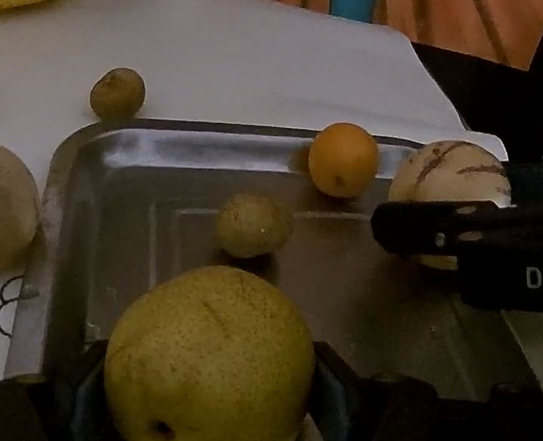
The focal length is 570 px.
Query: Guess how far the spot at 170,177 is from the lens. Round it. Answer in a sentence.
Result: That's 0.25 m.
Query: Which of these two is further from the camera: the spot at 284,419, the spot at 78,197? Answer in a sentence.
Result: The spot at 78,197, it's more distant.
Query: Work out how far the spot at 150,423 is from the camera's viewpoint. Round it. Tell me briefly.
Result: Depth: 0.11 m.
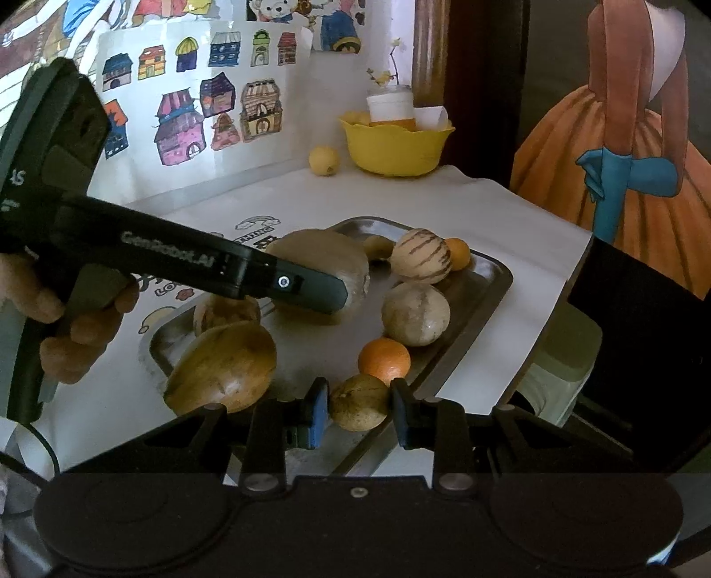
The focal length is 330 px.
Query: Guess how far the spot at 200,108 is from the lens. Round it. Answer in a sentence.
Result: That's 0.38 m.
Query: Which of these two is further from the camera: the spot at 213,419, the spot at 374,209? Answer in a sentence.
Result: The spot at 374,209, it's more distant.
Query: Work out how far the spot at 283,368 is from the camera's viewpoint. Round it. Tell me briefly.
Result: Depth: 0.22 m.
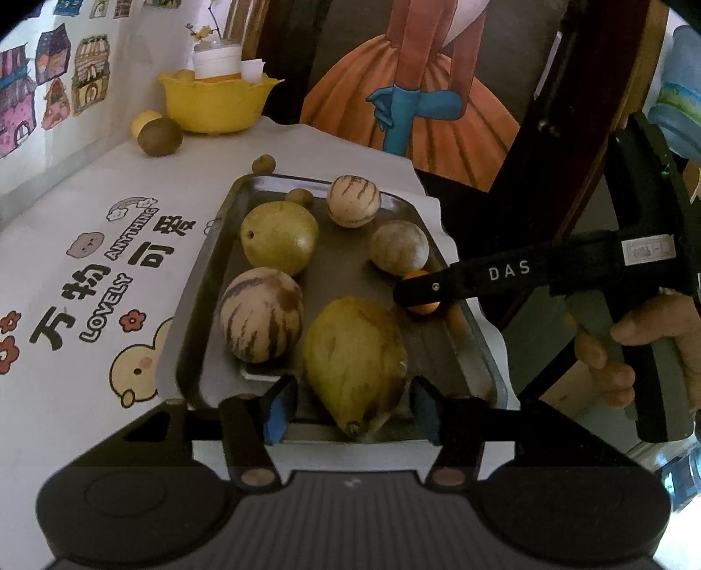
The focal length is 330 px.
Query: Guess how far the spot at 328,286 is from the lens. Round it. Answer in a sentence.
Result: That's 0.24 m.
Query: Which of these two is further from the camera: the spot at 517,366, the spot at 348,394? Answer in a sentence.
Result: The spot at 517,366, it's more distant.
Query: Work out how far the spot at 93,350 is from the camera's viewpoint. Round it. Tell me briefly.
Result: Depth: 0.14 m.
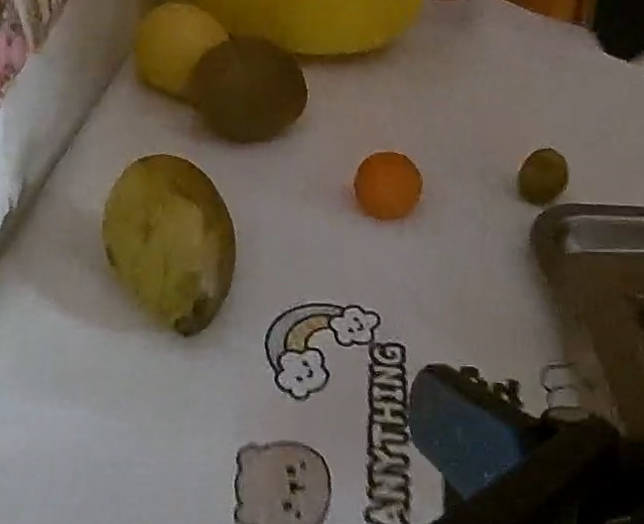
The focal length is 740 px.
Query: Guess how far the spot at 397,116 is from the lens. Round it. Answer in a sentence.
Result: That's 0.43 m.
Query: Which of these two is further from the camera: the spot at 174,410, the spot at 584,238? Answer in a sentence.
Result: The spot at 584,238, it's more distant.
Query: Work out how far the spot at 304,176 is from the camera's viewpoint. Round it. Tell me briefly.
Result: Depth: 0.38 m.
